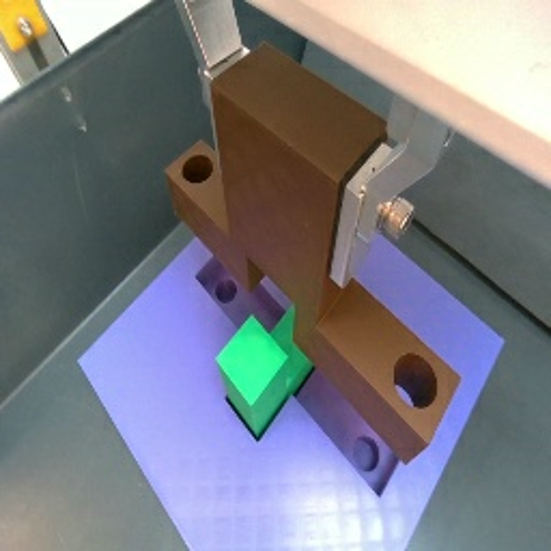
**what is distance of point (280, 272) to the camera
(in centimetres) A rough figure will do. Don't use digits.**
sixteen centimetres

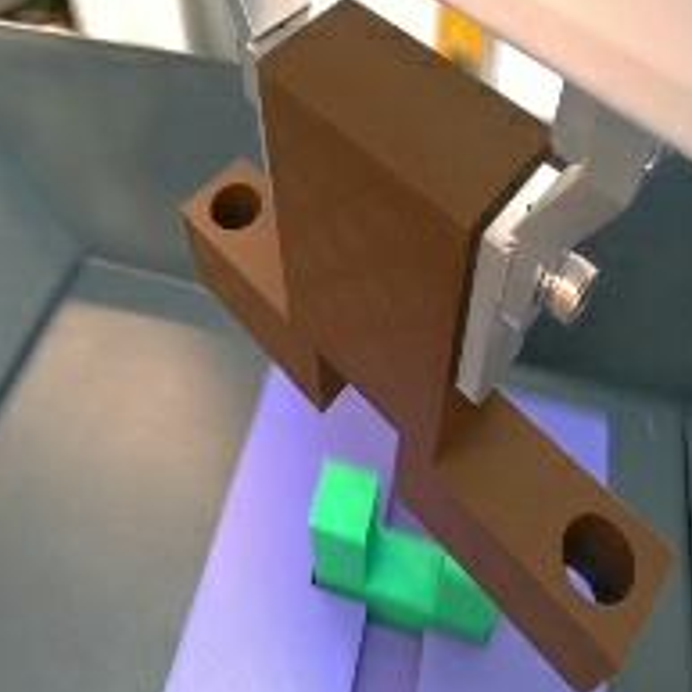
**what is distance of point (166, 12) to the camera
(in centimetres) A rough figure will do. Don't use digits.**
forty-nine centimetres

